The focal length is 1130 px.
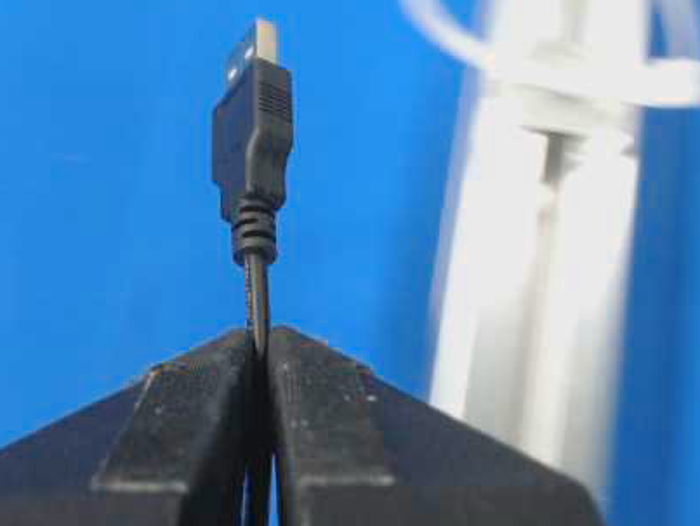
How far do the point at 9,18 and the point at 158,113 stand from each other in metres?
0.044

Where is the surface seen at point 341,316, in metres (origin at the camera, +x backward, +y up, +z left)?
(-0.235, -0.011, 0.002)

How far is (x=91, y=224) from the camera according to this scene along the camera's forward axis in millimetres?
240

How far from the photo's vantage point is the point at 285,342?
14.3 cm

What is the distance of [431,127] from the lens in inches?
10.05

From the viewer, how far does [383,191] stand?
24.8 cm

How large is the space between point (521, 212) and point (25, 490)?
0.496 feet

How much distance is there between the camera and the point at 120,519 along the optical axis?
75mm

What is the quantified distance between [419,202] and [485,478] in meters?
0.162

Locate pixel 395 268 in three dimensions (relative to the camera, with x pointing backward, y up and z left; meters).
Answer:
(-0.240, -0.001, -0.009)

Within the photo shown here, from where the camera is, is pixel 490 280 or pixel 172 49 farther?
pixel 172 49

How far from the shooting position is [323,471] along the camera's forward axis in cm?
8.8

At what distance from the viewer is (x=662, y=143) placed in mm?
257

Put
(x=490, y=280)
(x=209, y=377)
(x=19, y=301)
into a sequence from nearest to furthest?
(x=209, y=377) → (x=490, y=280) → (x=19, y=301)

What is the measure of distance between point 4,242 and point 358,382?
139mm

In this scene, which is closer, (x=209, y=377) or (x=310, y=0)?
(x=209, y=377)

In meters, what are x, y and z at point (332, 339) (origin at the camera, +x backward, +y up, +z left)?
(-0.233, -0.016, 0.004)

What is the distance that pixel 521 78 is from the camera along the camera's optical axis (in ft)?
0.730

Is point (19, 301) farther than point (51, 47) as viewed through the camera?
No

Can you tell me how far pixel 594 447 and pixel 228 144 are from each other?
88 mm

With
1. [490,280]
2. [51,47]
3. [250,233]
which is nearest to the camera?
[250,233]

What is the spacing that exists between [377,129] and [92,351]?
8.0 centimetres

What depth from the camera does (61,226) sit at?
0.240 m
